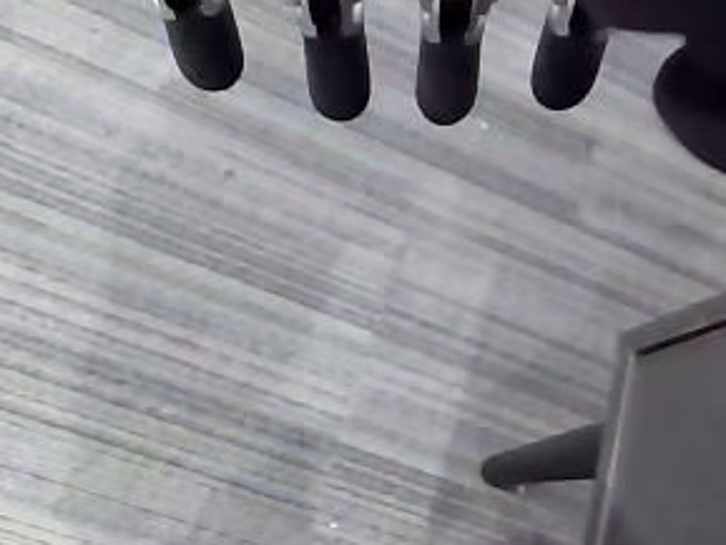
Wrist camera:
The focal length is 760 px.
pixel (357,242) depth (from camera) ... 0.682 metres.
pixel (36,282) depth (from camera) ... 0.619 metres.
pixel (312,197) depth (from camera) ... 0.682 metres.
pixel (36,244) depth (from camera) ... 0.624 metres.
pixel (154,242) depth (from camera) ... 0.644 metres.
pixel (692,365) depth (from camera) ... 0.345 metres.
